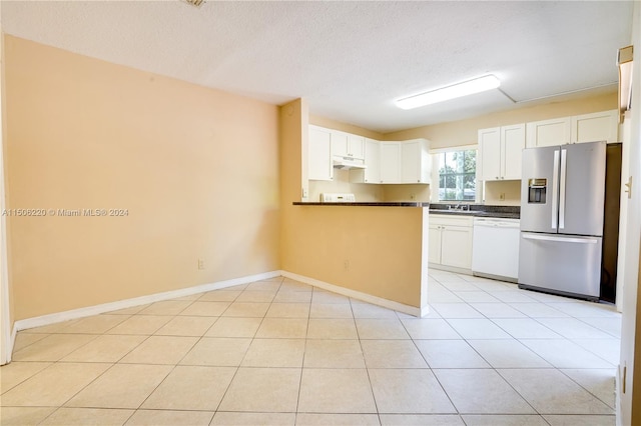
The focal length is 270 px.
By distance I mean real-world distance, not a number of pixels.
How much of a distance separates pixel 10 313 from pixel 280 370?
2227mm

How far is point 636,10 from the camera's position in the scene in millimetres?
1447

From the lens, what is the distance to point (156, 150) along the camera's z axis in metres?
3.08

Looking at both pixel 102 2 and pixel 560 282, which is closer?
pixel 102 2

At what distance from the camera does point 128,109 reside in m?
2.90

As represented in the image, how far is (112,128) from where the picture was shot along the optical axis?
282 cm

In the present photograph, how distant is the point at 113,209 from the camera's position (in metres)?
2.84

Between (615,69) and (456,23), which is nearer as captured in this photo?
(456,23)

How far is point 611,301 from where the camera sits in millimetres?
3059

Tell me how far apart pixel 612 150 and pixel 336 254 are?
10.9ft

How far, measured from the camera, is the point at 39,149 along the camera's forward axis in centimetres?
246

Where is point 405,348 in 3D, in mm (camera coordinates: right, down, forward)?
(652, 1045, 2102)

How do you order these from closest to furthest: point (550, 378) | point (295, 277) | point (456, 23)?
point (550, 378) → point (456, 23) → point (295, 277)

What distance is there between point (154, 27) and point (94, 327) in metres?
2.65

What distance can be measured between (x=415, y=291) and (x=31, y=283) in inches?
140

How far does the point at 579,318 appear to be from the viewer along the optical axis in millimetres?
2650

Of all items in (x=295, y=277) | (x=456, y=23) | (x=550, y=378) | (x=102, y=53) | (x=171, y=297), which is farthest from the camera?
(x=295, y=277)

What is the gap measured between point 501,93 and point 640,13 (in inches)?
108

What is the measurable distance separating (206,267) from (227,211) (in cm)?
77

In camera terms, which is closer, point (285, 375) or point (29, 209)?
point (285, 375)

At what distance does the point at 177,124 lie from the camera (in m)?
3.23

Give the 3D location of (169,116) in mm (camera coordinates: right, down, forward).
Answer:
(-1750, -1122, 3168)

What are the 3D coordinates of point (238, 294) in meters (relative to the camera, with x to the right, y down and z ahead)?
(-1.00, 1.00, 3.35)
